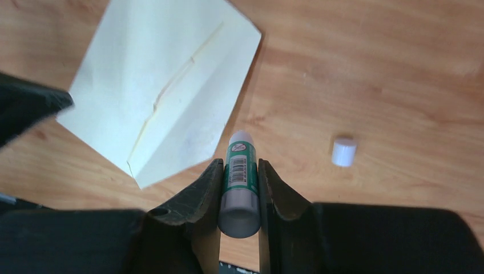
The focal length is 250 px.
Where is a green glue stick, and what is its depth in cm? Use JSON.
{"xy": [239, 215], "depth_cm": 10.5}
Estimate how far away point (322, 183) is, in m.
0.257
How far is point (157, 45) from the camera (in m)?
0.229
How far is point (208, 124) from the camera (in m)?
0.241
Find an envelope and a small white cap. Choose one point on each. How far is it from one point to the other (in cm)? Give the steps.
Envelope: at (160, 76), depth ≈ 24.1 cm
Small white cap: at (345, 144), depth ≈ 22.3 cm
Offset in the image plane ≈ 18.7 cm
Depth offset = 24.1 - 22.3 = 1.8 cm
Total distance = √(offset in the image plane² + depth offset²) = √(18.7² + 1.8²) = 18.8 cm
